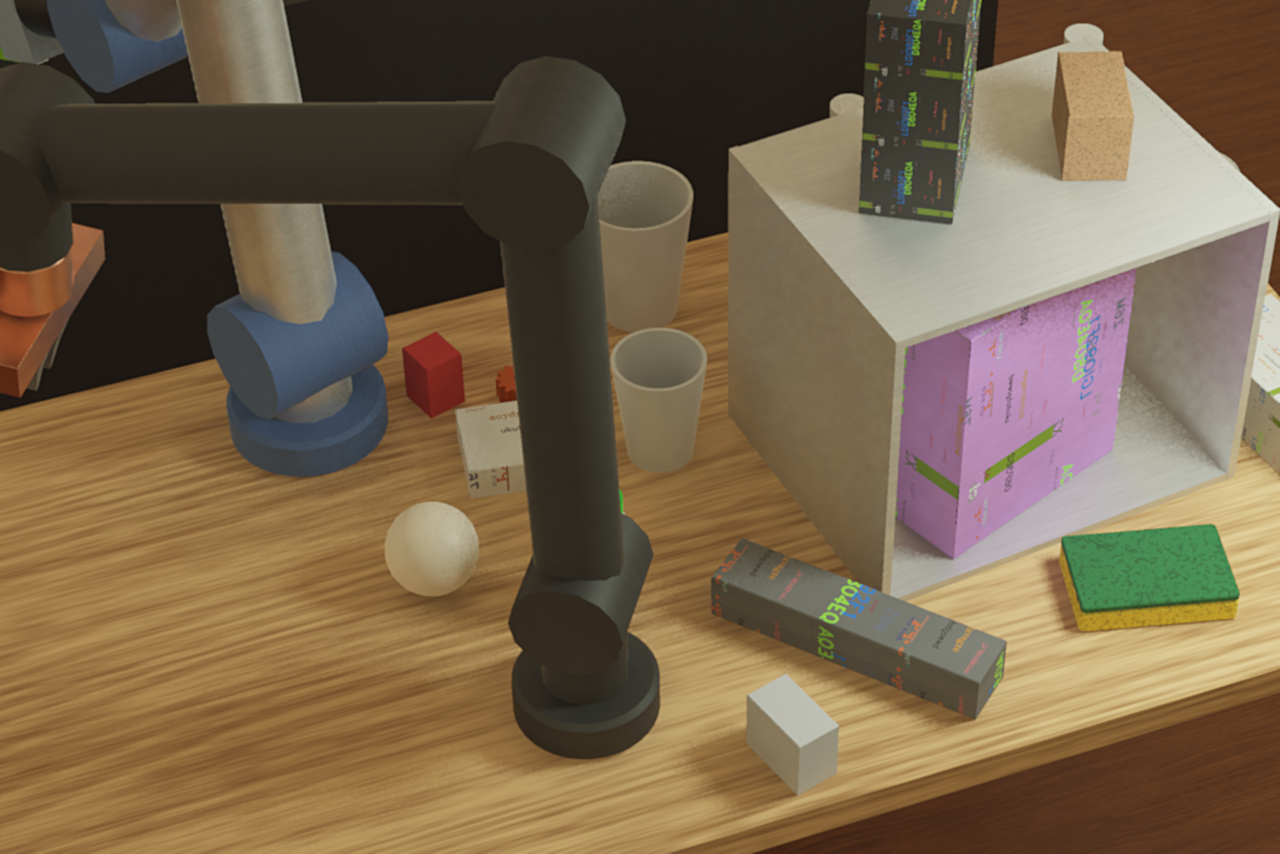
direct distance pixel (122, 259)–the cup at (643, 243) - 2 feet
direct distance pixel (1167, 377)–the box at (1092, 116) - 1 foot
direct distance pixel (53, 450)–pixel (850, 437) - 2 feet
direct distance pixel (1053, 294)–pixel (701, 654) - 1 foot
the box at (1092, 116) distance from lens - 6 feet
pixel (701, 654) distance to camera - 6 feet
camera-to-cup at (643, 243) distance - 7 feet
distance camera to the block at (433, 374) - 7 feet
